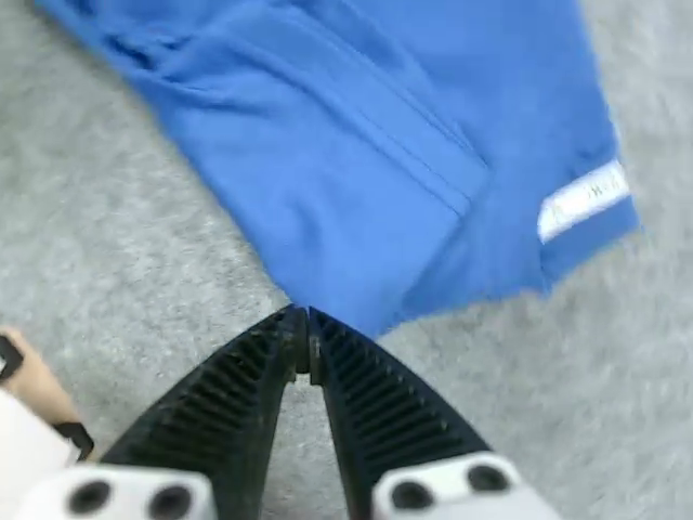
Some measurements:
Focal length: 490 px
Prompt: From where this photo was taken, how far away is the surface at 236,142 in cm?
Response: 18.3

Prompt: Estimate the true distance between the surface at 395,206 and the surface at 452,326. (in cm)
Response: 7.0

Prompt: Give the depth of the surface at 582,333 relative to the camera. (in cm)
Response: 23.6

Prompt: How far is the surface at 452,326 from where the picture was taken in cm?
Response: 22.9

